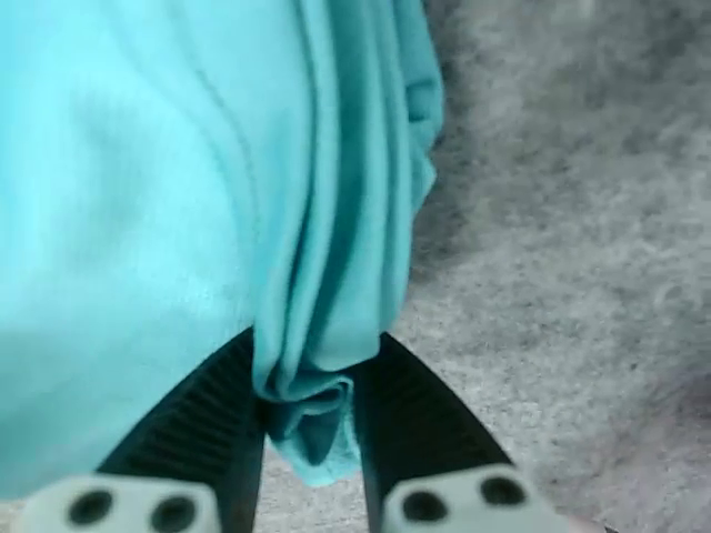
- point [583, 140] camera range: 9.7 centimeters.
- the teal shirt at [166, 166] depth from viewpoint: 9.2 centimeters.
- range to point [281, 103]: 8.2 centimeters.
